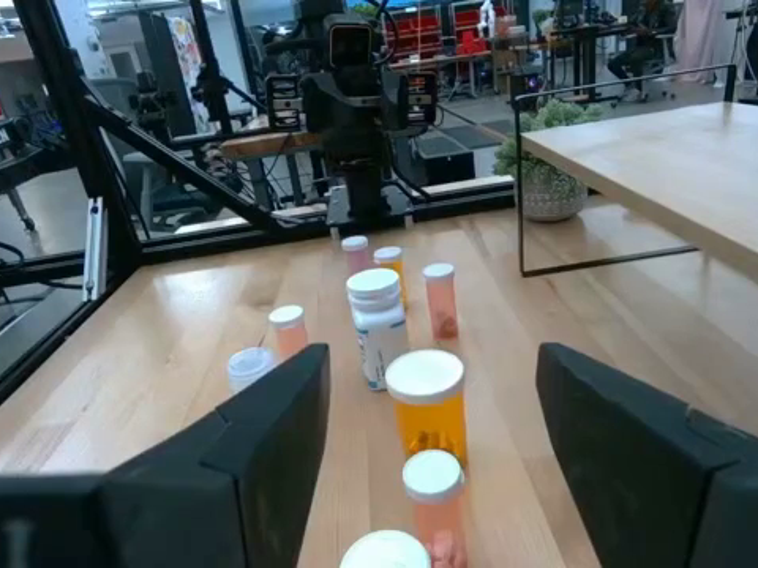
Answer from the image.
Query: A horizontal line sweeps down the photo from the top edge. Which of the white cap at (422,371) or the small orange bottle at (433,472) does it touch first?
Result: The white cap.
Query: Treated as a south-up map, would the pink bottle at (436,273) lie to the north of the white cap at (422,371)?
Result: No.
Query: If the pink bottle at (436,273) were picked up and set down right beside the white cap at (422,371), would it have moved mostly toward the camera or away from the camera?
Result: Toward the camera.
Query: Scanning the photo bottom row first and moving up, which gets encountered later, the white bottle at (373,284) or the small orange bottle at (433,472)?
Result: The white bottle.
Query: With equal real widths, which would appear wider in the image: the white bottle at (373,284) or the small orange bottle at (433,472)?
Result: The small orange bottle.
